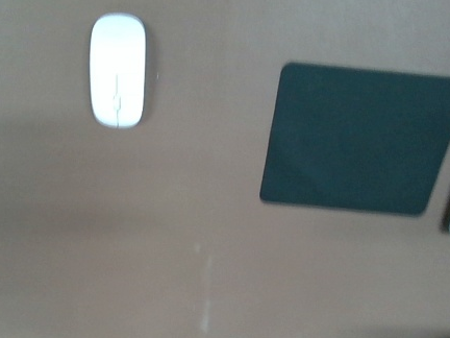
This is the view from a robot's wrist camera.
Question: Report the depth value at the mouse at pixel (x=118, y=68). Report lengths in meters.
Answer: 0.424

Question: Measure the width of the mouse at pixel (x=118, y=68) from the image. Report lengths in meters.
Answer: 0.060

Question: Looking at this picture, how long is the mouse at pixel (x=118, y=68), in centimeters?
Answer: 11.6

